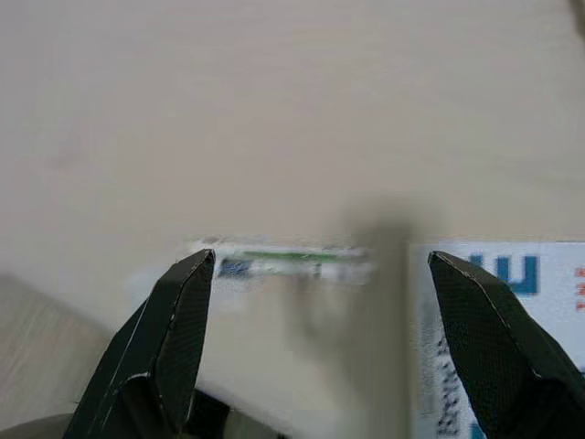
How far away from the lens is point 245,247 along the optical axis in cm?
27.3

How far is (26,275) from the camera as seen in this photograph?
0.31m

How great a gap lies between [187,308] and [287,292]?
0.587 ft

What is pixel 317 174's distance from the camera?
28.4 centimetres

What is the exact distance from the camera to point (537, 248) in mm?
213

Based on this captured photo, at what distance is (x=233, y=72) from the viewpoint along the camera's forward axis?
336 mm

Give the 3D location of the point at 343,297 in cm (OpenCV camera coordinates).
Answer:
(3.5, 5.7, 25.1)

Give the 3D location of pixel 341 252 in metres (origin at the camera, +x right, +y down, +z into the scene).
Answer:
(0.034, 0.027, 0.260)

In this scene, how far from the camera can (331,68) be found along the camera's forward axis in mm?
322

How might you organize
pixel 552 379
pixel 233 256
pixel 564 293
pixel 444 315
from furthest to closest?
pixel 233 256
pixel 564 293
pixel 444 315
pixel 552 379

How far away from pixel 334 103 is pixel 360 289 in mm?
154

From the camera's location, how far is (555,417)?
66 millimetres

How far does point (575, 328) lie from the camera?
20.1cm

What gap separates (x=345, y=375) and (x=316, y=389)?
21mm

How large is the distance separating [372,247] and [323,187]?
58 millimetres

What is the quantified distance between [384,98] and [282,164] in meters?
0.10

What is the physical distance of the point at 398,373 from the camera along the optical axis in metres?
0.23

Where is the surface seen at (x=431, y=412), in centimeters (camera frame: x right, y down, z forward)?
(8.3, 11.8, 21.8)

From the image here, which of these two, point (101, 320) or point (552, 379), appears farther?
point (101, 320)

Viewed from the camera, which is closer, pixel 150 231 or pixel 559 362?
pixel 559 362

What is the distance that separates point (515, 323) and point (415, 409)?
17.7 cm

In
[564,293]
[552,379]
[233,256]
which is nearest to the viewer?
[552,379]

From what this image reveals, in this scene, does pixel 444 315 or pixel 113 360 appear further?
pixel 444 315
